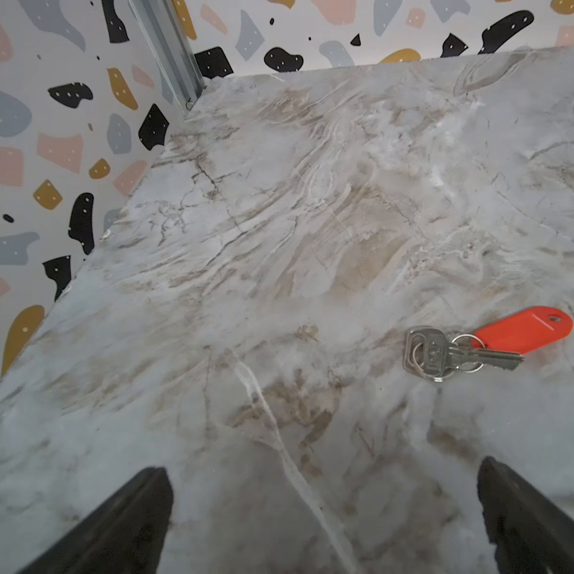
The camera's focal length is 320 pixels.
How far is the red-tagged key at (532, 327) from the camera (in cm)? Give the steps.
Real span ~ 4.5 cm
Opposite edges: (486, 347), (567, 314)
Span in pixels = sqrt((567 - 486)**2 + (347 - 314)**2) = 87 px
Distance from the camera = focal length * real span / span in pixels = 320 * 4.5 / 87 = 16.6 cm
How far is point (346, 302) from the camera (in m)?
0.194
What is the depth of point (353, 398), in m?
0.162
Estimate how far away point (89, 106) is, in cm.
31.5
